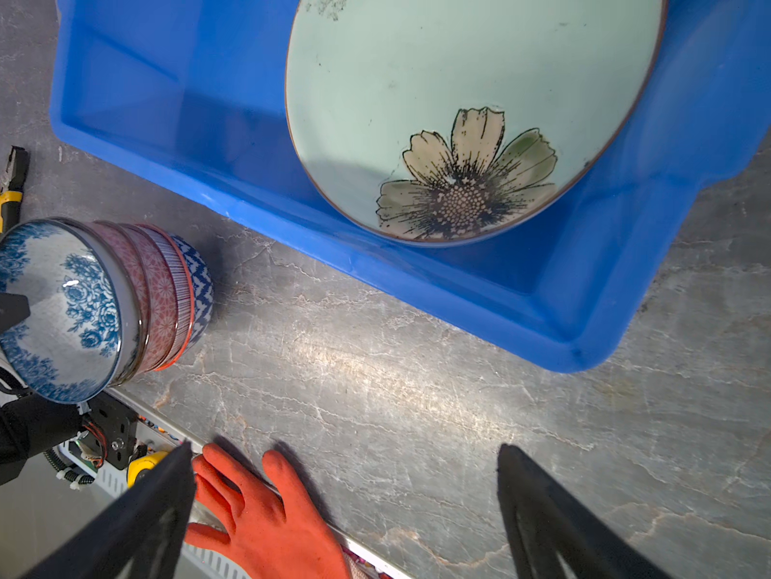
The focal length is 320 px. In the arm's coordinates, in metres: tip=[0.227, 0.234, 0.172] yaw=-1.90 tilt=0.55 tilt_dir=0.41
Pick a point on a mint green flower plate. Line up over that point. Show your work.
Mint green flower plate: pixel (454, 90)
Going straight down, the gripper lands at: (424, 336)
Gap right in the image ≈ 0.020 m
Gap up in the image ≈ 0.148 m
Image right, in the arm's axes = (cos(yaw), sin(yaw)) = (cos(-1.90), sin(-1.90)) = (-0.323, -0.946)
Image up, in the arm's axes = (-sin(yaw), cos(yaw)) = (0.946, -0.323)
Move = gap right × image right + gap up × image up = 0.020 × (-0.323, -0.946) + 0.148 × (0.946, -0.323) = (0.134, -0.067) m
New position = tip + move = (0.227, 0.234) + (0.134, -0.067) = (0.361, 0.167) m
Length of the move = √(0.134² + (-0.067)²) = 0.150 m
Lined up before moving (within 0.02 m)? 0.150 ≥ 0.02, so no
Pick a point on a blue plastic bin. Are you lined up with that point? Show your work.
Blue plastic bin: pixel (227, 165)
Going straight down, the gripper lands at: (424, 336)
Gap right in the image ≈ -0.174 m
Gap up in the image ≈ 0.132 m
Image right, in the arm's axes = (cos(yaw), sin(yaw)) = (cos(-1.90), sin(-1.90)) = (-0.323, -0.946)
Image up, in the arm's axes = (-sin(yaw), cos(yaw)) = (0.946, -0.323)
Move = gap right × image right + gap up × image up = -0.174 × (-0.323, -0.946) + 0.132 × (0.946, -0.323) = (0.181, 0.122) m
New position = tip + move = (0.227, 0.234) + (0.181, 0.122) = (0.408, 0.356) m
Length of the move = √(0.181² + 0.122²) = 0.218 m
Lined up (within 0.02 m)? 0.218 ≥ 0.02, so no
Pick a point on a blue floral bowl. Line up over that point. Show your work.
Blue floral bowl: pixel (61, 310)
Going straight down, the gripper lands at: (424, 336)
Gap right in the image ≈ -0.268 m
Gap up in the image ≈ 0.016 m
Image right, in the arm's axes = (cos(yaw), sin(yaw)) = (cos(-1.90), sin(-1.90)) = (-0.323, -0.946)
Image up, in the arm's axes = (-sin(yaw), cos(yaw)) = (0.946, -0.323)
Move = gap right × image right + gap up × image up = -0.268 × (-0.323, -0.946) + 0.016 × (0.946, -0.323) = (0.102, 0.248) m
New position = tip + move = (0.227, 0.234) + (0.102, 0.248) = (0.329, 0.482) m
Length of the move = √(0.102² + 0.248²) = 0.268 m
Lined up before moving (within 0.02 m)? 0.268 ≥ 0.02, so no
